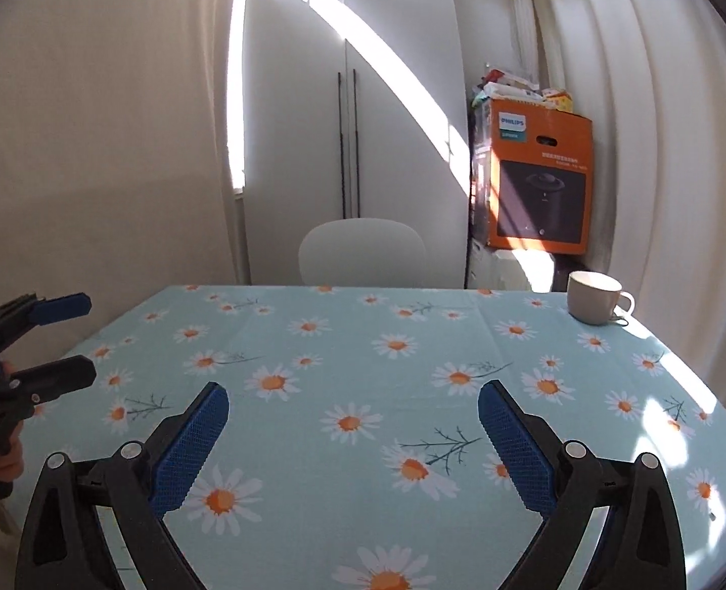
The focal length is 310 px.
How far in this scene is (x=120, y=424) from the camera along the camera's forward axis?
22.8 cm

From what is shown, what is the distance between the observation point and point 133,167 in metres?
0.486

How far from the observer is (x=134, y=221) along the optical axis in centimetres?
50.9

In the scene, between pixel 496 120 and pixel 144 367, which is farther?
pixel 496 120

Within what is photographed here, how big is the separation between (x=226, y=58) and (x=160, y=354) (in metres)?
1.277

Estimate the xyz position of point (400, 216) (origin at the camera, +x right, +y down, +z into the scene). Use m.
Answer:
(0.158, -0.326, 1.265)

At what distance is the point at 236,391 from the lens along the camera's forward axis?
0.997 ft

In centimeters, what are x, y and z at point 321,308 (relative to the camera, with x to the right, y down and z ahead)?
(-6.8, 2.2, 50.9)

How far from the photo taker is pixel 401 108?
110.0 centimetres

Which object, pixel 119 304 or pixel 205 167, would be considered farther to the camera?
pixel 205 167

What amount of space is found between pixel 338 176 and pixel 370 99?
360 mm

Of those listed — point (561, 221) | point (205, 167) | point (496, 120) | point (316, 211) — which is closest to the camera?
point (205, 167)

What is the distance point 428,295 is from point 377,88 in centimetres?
99.8

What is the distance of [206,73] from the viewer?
2.385 feet

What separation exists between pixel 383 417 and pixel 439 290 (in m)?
0.344

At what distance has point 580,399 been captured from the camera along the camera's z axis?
0.263m

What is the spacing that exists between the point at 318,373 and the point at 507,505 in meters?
0.238

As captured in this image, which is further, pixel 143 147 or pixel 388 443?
pixel 143 147

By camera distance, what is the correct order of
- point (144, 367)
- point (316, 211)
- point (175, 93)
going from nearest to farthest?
point (144, 367) < point (175, 93) < point (316, 211)

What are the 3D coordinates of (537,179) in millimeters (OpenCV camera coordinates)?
(611, -401, 905)

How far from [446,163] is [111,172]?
3.819 feet

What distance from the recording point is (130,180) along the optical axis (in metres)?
0.482

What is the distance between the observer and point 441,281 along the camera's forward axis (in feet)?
4.451
